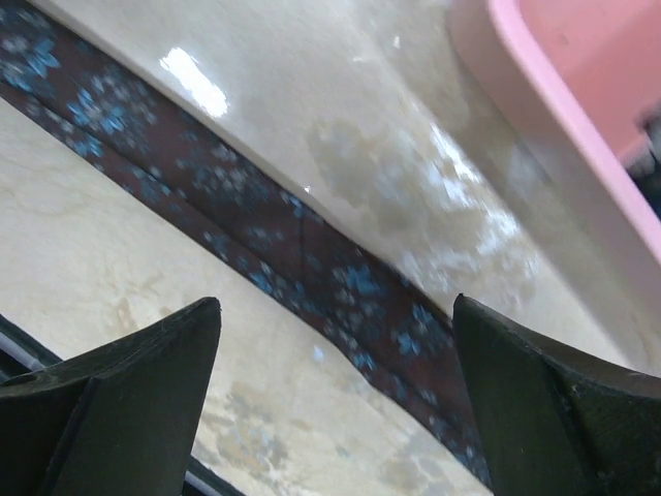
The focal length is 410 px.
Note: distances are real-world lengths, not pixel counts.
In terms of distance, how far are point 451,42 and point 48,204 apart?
187 millimetres

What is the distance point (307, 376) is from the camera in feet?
0.698

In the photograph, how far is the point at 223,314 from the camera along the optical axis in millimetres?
201

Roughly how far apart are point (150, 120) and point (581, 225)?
0.184 m

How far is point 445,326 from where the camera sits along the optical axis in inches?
7.41

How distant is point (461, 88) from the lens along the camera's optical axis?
0.514ft

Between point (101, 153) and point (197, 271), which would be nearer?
point (101, 153)

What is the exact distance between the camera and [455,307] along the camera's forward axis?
14.9cm

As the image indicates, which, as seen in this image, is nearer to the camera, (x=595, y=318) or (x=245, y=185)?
(x=245, y=185)

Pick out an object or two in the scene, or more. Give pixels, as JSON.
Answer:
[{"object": "tie", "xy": [311, 249]}]

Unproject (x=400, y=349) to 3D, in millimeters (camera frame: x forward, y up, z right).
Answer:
(186, -43, 28)

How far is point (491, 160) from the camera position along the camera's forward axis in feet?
0.546

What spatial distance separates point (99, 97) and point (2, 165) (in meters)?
0.066

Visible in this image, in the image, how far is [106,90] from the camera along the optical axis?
5.99 inches

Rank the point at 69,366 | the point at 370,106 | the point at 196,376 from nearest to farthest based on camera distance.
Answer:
the point at 69,366 < the point at 196,376 < the point at 370,106

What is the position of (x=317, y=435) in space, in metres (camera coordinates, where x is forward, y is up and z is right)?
(0.228, -0.102, -0.012)

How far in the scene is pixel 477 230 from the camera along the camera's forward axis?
0.178 metres

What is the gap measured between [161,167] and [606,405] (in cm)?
16.2
